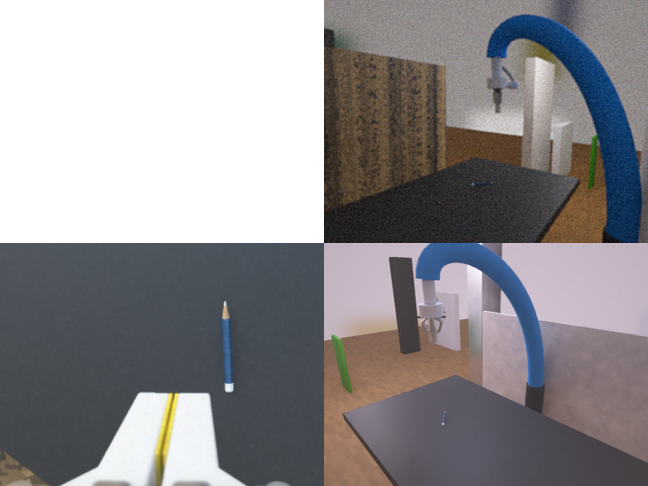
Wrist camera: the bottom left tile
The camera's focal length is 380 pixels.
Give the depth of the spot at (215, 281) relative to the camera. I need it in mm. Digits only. 370
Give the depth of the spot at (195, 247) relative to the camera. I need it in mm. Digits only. 363
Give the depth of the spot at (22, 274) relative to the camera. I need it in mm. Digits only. 391
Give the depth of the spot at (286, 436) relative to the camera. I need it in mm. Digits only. 414
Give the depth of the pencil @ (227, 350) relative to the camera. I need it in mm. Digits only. 382
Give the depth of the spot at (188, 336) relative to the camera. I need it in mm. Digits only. 391
